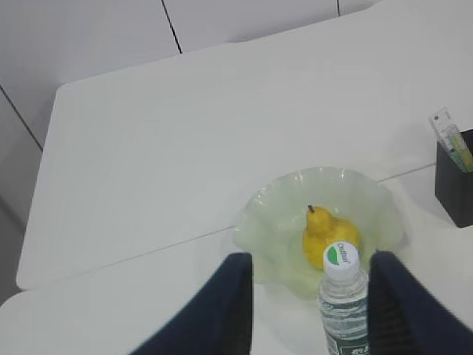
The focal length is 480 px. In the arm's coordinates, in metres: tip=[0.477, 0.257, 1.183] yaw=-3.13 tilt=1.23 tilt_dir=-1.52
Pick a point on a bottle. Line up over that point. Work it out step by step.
Bottle: at (342, 298)
Going straight down, the gripper lands: below the image
Offset right in the image: about 0.003 m
Offset up in the image: about 0.182 m
Image right, in the arm's axes = (cos(yaw), sin(yaw)) = (cos(-3.13), sin(-3.13)) = (-1.000, -0.012)
Image up, in the arm's axes = (-sin(yaw), cos(yaw)) = (0.012, -1.000)
Move = offset right * image right + offset up * image up = 0.003 * (-1.000, -0.012) + 0.182 * (0.012, -1.000) = (-0.001, -0.182) m
Target = tip + move = (0.477, 0.257) + (-0.001, -0.182) = (0.476, 0.075) m
Length of the move = sqrt((-0.001)^2 + (-0.182)^2) = 0.182 m
Lined up before moving (within 0.02 m)? 0.182 >= 0.02, so no
